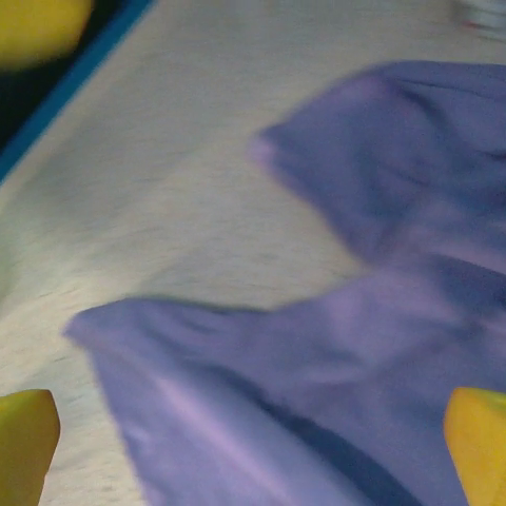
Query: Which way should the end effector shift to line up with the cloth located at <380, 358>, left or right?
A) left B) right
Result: B) right
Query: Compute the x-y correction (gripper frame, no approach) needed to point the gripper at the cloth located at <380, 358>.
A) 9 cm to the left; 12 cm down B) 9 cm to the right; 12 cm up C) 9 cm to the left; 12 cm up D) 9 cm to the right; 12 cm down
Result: D) 9 cm to the right; 12 cm down
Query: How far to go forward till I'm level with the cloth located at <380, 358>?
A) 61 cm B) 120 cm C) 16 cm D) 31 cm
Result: C) 16 cm
